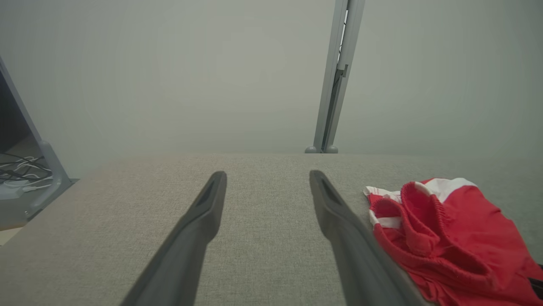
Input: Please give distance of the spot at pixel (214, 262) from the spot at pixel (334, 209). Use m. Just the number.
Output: 0.178
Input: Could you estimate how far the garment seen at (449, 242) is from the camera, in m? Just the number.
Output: 0.185
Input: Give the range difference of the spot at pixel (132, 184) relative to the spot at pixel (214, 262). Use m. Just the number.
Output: 0.119
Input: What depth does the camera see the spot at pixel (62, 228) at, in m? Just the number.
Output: 0.249
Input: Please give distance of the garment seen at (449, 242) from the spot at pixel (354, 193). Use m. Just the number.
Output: 0.135
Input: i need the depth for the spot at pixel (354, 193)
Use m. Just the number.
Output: 0.312
